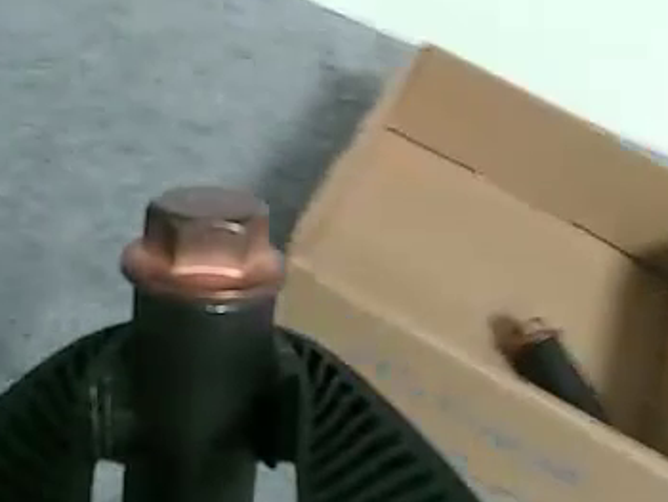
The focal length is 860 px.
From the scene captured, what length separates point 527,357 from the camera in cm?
34.0

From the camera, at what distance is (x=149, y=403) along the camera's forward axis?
0.112 metres

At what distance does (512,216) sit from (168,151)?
6.32 inches

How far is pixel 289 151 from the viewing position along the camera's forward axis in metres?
0.387

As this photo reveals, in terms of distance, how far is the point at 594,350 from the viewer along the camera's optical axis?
369 mm

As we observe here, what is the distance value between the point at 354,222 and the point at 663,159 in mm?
203

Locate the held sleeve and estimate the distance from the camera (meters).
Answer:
[195, 441], 0.113 meters

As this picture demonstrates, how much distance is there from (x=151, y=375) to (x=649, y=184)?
322 millimetres

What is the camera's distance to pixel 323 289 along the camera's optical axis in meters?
0.279

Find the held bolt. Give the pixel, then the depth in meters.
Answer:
[199, 245], 0.106 meters

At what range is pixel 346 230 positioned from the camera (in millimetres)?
365

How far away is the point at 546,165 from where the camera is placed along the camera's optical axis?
0.400m

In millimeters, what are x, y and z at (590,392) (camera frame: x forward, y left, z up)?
(331, -93, -51)

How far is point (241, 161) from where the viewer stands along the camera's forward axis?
37.3 cm

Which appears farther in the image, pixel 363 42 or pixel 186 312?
pixel 363 42

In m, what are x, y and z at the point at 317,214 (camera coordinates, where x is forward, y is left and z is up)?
(0.298, 0.006, 0.013)

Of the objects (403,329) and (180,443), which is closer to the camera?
(180,443)

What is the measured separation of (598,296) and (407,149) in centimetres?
10.6

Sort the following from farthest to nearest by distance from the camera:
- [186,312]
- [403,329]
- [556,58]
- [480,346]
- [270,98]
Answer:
[556,58] → [270,98] → [480,346] → [403,329] → [186,312]
